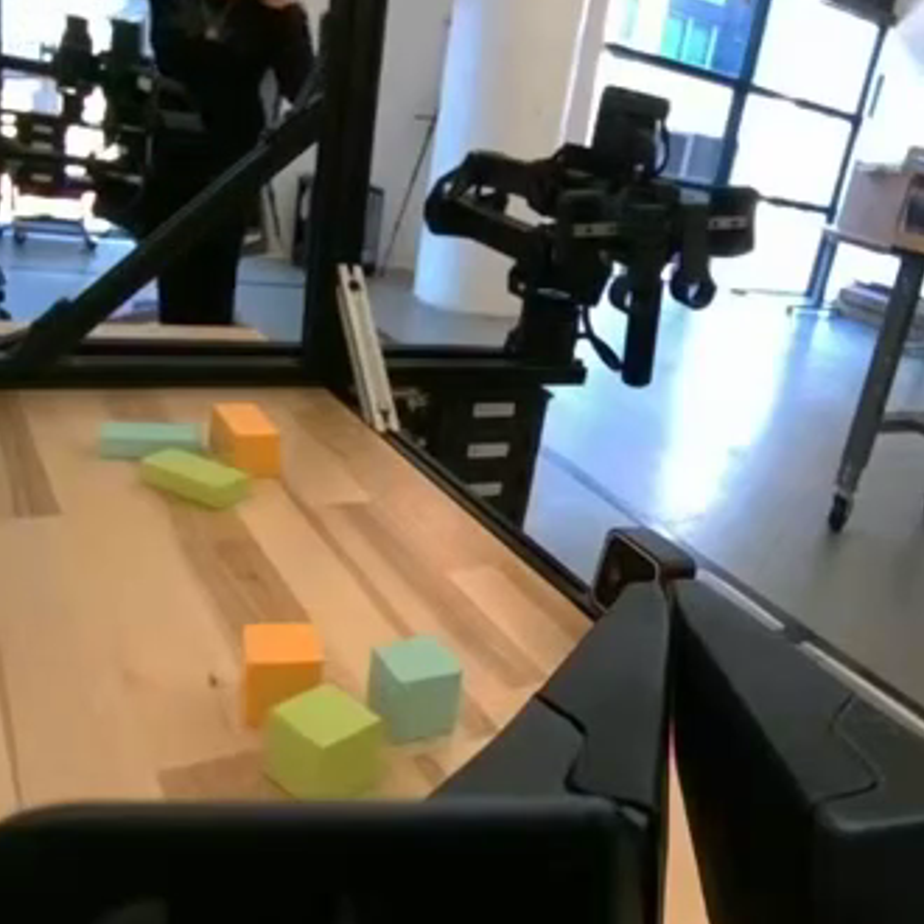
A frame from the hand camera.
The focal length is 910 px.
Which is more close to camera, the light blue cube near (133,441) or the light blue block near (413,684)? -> The light blue block.
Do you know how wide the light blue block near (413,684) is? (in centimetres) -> About 3.7 centimetres across.
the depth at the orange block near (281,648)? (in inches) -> Looks like 14.6 inches.
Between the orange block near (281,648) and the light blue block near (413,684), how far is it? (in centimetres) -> Best guess: 5.6 centimetres.
